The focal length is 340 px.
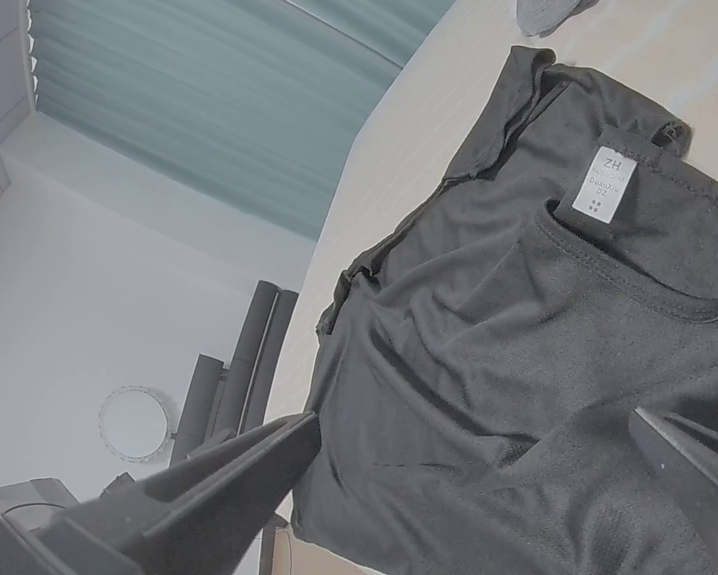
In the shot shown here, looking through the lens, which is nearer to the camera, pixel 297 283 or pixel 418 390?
pixel 418 390

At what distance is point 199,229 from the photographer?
2.466 metres

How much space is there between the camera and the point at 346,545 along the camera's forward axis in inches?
11.86

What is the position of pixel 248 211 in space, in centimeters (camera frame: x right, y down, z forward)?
(-87.8, -57.0, 268.2)

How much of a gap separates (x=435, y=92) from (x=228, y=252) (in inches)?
87.93

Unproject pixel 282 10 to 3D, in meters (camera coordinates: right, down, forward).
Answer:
(-0.452, -1.271, 1.363)

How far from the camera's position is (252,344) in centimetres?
234.7

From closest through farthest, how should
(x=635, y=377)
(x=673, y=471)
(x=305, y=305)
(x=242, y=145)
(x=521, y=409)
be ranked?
1. (x=673, y=471)
2. (x=635, y=377)
3. (x=521, y=409)
4. (x=305, y=305)
5. (x=242, y=145)

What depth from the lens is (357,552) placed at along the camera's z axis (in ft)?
0.916

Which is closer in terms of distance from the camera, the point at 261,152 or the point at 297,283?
the point at 261,152

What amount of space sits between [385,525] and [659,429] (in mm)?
243

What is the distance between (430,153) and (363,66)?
141.5 cm

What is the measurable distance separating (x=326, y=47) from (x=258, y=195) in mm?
1266

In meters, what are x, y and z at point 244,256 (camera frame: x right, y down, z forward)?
(-0.845, -0.212, 2.558)

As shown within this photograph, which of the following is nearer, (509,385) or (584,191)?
(584,191)

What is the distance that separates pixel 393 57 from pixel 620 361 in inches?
69.37

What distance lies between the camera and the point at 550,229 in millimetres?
146

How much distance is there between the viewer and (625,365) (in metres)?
0.117

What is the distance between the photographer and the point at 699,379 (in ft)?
0.258

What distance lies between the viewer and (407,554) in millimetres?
210

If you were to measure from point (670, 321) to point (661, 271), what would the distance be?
0.026 m

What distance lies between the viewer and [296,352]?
0.840m

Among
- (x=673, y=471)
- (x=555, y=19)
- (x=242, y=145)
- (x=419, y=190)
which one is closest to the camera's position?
(x=673, y=471)
